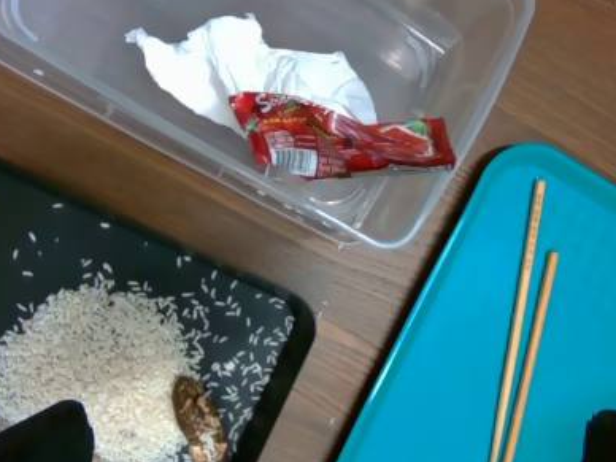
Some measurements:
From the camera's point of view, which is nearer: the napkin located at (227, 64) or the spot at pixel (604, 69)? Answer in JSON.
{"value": "napkin located at (227, 64)"}

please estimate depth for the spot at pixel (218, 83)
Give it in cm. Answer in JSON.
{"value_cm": 34}

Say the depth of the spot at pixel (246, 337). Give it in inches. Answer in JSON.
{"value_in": 15}

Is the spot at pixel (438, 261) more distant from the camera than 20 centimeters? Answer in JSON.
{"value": true}

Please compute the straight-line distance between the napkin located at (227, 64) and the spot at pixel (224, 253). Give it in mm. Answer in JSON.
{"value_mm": 128}

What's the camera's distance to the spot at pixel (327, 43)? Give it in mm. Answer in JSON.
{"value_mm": 383}

